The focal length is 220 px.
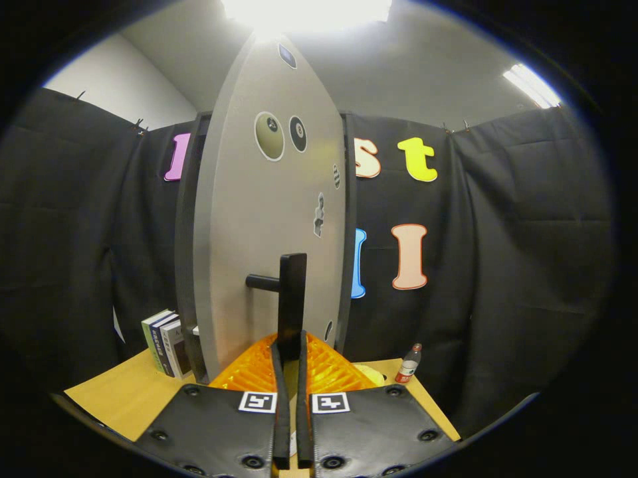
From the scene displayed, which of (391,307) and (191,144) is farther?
(391,307)

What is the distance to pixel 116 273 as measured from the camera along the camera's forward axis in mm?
163

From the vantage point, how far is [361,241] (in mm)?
189

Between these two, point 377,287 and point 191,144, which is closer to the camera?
point 191,144

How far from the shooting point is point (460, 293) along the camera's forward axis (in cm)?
18.0

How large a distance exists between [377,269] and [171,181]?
22.7 centimetres

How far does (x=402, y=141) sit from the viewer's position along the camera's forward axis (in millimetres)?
198

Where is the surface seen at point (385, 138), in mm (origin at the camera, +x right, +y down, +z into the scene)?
(72, -121, 199)

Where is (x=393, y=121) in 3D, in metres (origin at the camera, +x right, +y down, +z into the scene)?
(0.086, -0.150, 0.200)

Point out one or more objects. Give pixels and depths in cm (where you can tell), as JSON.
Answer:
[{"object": "red label", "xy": [410, 364], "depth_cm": 12.9}, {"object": "black upright bar handle", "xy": [292, 298]}, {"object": "wooden table", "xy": [125, 396]}]

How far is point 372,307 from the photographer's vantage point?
0.19 m

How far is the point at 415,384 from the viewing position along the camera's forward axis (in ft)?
0.42

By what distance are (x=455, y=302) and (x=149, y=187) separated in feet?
1.14

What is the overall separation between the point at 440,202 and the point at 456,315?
0.13 m

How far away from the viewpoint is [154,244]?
0.17m

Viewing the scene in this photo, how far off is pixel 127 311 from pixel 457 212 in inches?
14.98

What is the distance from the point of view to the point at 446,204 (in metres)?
0.19

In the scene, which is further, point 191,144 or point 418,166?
point 418,166
